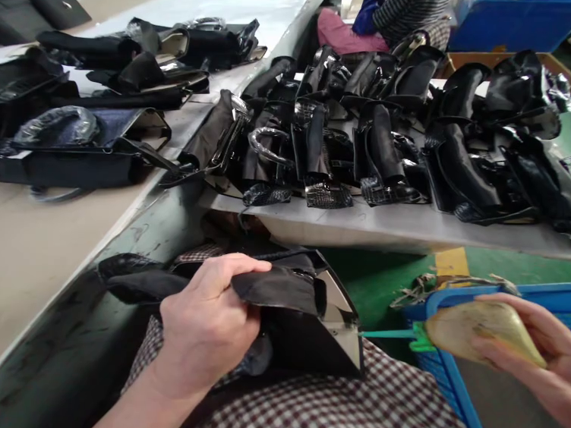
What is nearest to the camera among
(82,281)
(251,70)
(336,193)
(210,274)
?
(210,274)

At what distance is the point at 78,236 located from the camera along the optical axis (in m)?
0.393

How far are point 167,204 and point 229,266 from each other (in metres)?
0.319

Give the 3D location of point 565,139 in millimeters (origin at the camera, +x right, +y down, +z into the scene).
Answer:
(1583, -557, 1231)

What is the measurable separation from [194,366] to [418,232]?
0.460 m

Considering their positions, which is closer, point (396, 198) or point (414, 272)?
point (396, 198)

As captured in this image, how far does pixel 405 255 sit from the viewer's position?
110.1cm

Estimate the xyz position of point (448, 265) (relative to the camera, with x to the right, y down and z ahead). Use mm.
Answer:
(726, 303, 1067)

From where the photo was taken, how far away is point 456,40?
1.131 meters

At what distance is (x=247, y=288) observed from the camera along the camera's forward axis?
188 millimetres

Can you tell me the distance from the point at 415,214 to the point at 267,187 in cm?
32.7

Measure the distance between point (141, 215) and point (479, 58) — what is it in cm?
177.3

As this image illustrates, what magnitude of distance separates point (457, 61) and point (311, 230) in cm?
138.9

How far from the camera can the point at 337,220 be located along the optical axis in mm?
504

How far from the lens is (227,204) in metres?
0.556

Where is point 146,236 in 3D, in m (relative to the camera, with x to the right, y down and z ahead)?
(-0.248, 0.051, 0.440)

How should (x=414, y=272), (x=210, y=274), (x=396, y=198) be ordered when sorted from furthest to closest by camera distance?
(x=414, y=272), (x=396, y=198), (x=210, y=274)

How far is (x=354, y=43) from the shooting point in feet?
3.420

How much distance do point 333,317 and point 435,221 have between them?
1.147ft

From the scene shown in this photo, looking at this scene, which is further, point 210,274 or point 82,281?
point 82,281

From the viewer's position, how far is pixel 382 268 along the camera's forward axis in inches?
43.00

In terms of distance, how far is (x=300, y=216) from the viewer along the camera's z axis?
52.3 cm

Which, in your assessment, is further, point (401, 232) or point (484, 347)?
point (401, 232)
